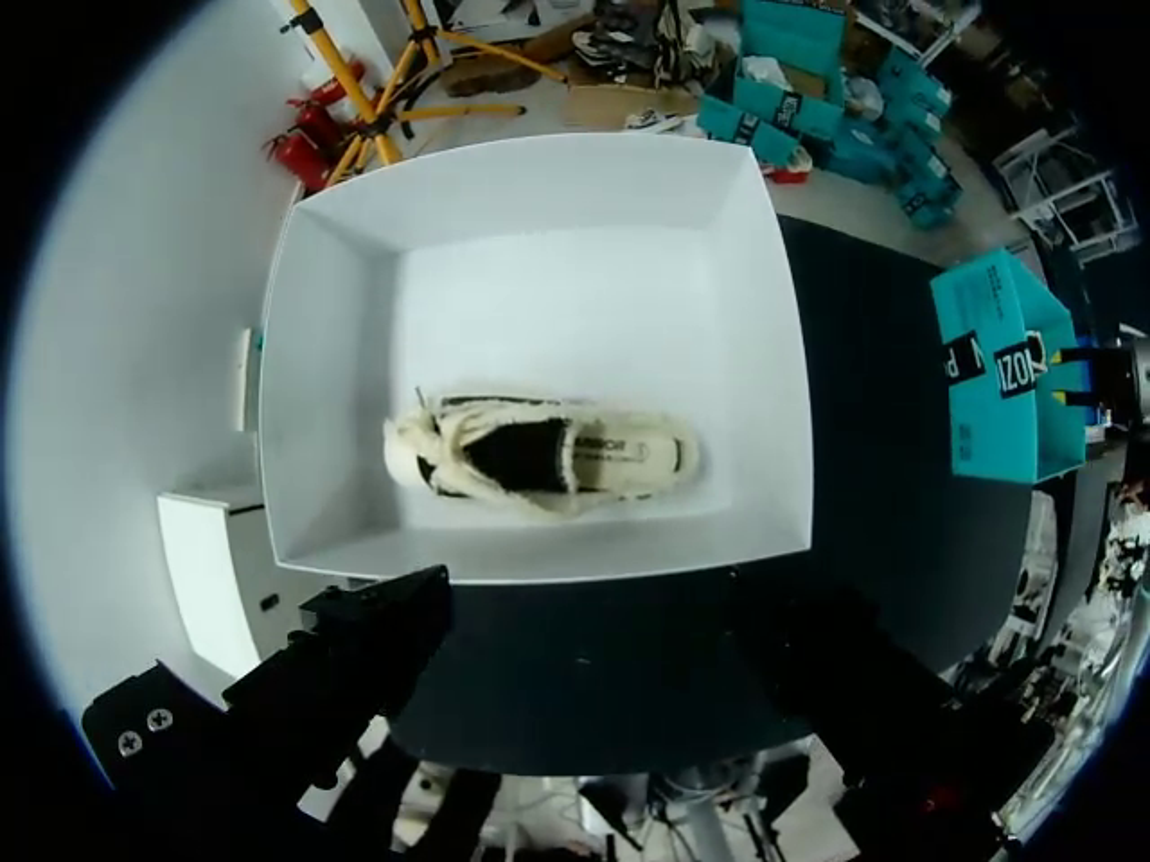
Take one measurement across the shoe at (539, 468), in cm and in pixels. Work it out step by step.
Real size ≈ 8.1 cm
Endpoints: (535, 514), (545, 402)
Size in the image = √((545 − 535)² + (514 − 402)²) = 112 px
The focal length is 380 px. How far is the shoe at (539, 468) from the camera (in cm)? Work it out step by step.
Depth = focal length × real size / size in the image = 380 × 8.1 / 112 = 27.5 cm
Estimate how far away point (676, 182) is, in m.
0.258
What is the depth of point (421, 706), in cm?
34.7
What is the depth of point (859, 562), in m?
0.345
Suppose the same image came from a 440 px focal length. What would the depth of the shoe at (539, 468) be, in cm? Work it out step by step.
Depth = focal length × real size / size in the image = 440 × 8.1 / 112 = 31.8 cm
